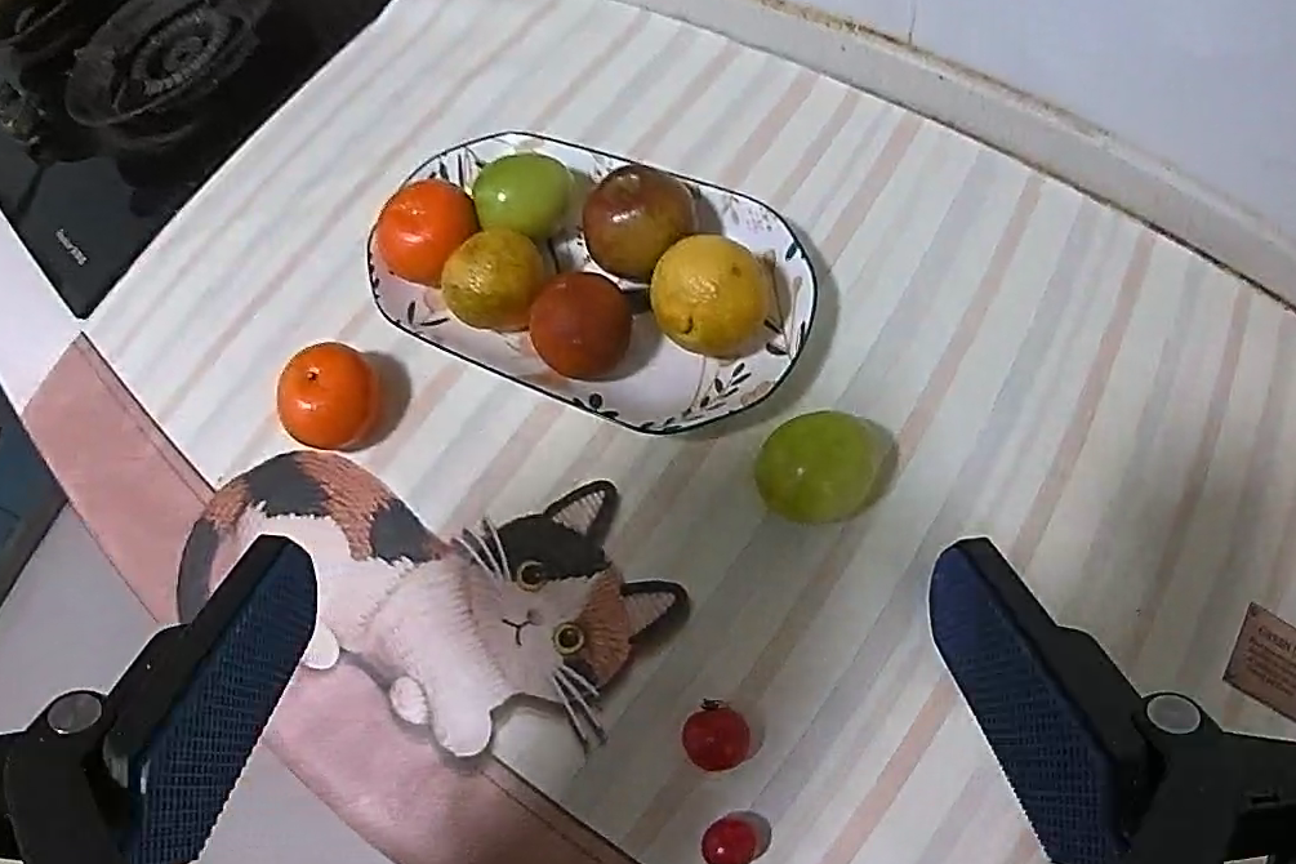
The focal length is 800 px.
the loose green fruit width, estimated	6.1 cm
the loose green fruit compared to the loose orange, nearer	The loose green fruit
the oval patterned plate distance from viewpoint	41.0 cm
